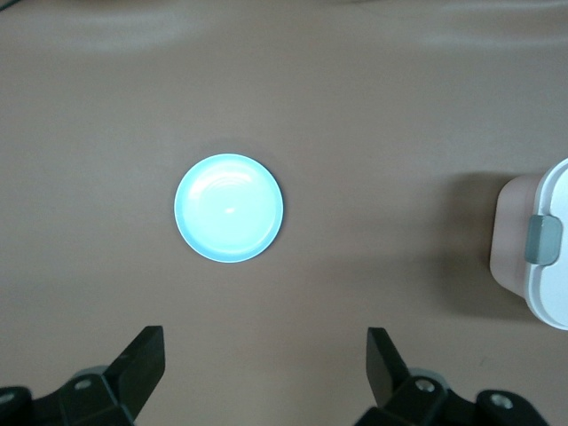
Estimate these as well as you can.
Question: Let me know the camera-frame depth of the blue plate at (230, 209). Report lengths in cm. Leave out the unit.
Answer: 59.8

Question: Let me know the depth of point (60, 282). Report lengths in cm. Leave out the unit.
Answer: 62.0

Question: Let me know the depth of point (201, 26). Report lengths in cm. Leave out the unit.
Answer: 58.6

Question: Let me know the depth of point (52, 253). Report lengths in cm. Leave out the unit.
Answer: 61.7

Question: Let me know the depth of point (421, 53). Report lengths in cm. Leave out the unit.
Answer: 58.3

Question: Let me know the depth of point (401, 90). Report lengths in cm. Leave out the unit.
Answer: 58.8

